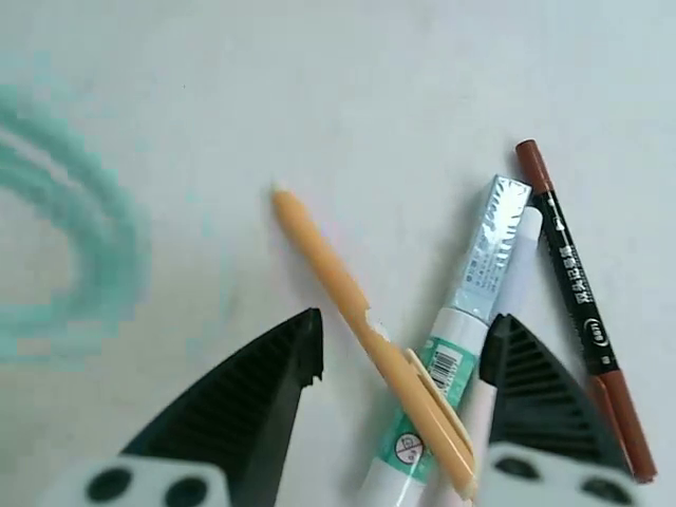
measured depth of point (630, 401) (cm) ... 19
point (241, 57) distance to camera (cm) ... 22
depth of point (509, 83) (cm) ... 23
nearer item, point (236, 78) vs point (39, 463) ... point (39, 463)
